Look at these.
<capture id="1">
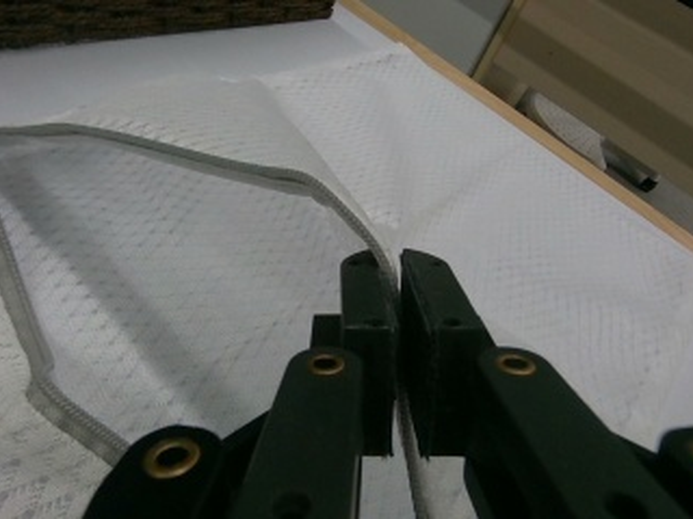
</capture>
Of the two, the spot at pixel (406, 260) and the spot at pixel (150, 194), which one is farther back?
the spot at pixel (150, 194)
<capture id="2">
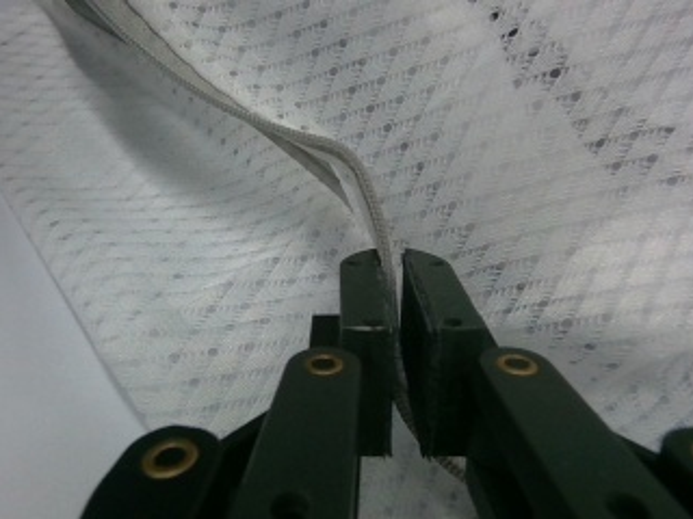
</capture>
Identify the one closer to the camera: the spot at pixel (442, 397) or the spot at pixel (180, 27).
the spot at pixel (442, 397)
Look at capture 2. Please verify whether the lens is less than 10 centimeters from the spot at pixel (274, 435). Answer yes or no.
yes
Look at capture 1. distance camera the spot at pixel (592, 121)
about 125.6 centimeters
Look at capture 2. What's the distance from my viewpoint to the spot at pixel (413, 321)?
about 8.6 centimeters
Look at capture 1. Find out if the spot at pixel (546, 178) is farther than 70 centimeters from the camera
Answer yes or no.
no
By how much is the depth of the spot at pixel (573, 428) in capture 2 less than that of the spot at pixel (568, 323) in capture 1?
17.4 centimeters
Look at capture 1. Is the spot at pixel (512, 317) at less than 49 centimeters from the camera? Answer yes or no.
yes
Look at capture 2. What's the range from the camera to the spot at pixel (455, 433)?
about 7.5 centimeters
